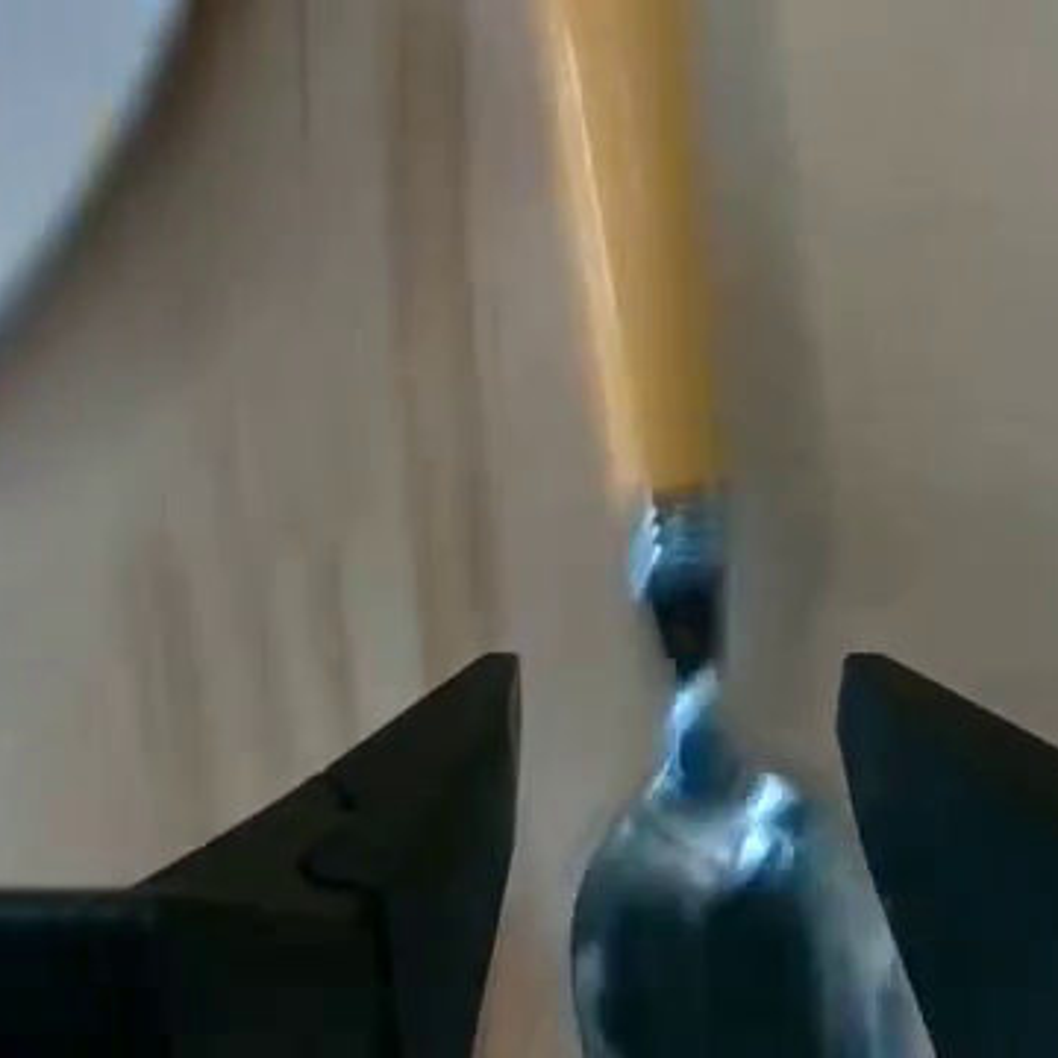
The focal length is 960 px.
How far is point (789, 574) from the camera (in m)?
0.124
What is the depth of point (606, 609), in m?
0.125
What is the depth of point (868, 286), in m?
0.121
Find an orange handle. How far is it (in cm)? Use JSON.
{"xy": [659, 218], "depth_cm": 11.3}
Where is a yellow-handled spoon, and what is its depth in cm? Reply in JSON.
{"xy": [733, 944], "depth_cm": 12.6}
